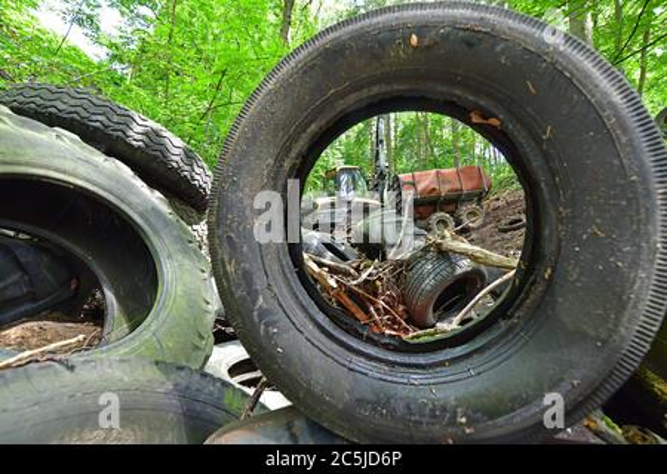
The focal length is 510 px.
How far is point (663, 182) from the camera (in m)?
1.34
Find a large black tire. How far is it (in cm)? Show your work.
Location: (440, 286)
Opposite edges: (408, 308), (475, 265)
Size in pixels = √((475 − 408)² + (308 − 265)²) = 80 px
Actual size ≈ 52.0 cm
Distance = focal length × actual size ÷ size in pixels = 510 × 52.0 ÷ 80 = 331.5 cm
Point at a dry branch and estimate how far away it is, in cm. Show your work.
Location: (473, 252)
Opposite edges: (433, 240), (516, 265)
Size in pixels = √((516 − 433)² + (265 − 240)²) = 87 px
Actual size ≈ 51.1 cm
Distance = focal length × actual size ÷ size in pixels = 510 × 51.1 ÷ 87 = 299.6 cm
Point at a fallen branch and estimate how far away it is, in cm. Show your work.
Location: (463, 311)
Opposite edges: (405, 338), (515, 273)
Size in pixels = √((515 − 405)² + (338 − 273)²) = 128 px
Actual size ≈ 62.7 cm
Distance = focal length × actual size ÷ size in pixels = 510 × 62.7 ÷ 128 = 249.8 cm
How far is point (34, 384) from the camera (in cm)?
162.7
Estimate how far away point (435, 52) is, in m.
1.44
